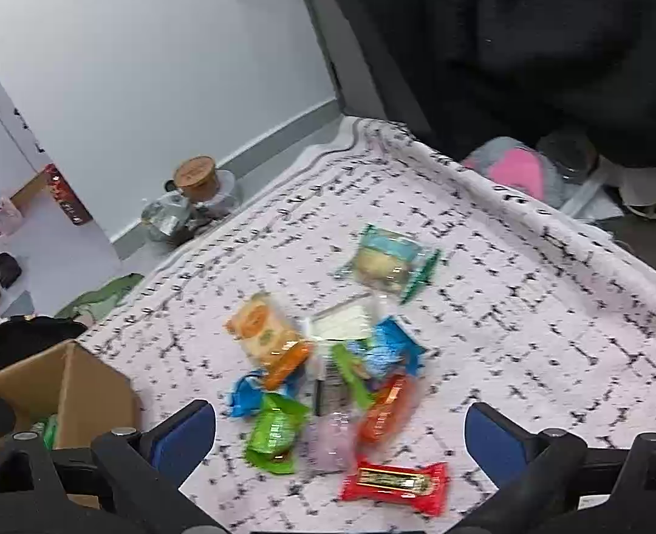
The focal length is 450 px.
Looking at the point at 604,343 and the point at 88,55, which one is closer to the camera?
the point at 604,343

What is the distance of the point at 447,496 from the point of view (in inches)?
9.86

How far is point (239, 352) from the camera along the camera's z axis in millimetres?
386

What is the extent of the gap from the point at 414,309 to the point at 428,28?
268 millimetres

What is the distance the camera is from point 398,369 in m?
0.293

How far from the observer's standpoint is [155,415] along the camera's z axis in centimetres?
37.3

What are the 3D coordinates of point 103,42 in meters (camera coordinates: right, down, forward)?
(-0.634, -0.644, 1.057)

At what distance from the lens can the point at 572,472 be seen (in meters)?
0.071

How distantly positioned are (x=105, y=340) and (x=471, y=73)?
18.08 inches

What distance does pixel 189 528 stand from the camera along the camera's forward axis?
0.182 ft

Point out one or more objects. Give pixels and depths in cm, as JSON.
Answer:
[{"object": "red bar", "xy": [395, 483], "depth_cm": 25.5}, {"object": "green packet", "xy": [274, 432], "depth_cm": 29.7}, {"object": "box", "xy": [82, 389], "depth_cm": 30.9}, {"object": "orange-red wrapper", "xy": [387, 413], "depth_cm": 28.7}]

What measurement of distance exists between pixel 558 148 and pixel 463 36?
0.152 meters

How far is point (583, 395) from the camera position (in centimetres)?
25.7

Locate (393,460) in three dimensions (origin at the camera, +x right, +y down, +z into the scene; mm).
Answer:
(44, 129, 282)

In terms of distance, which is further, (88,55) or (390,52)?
(88,55)

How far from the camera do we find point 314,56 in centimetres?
142.0

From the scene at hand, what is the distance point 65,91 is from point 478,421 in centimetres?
136.3
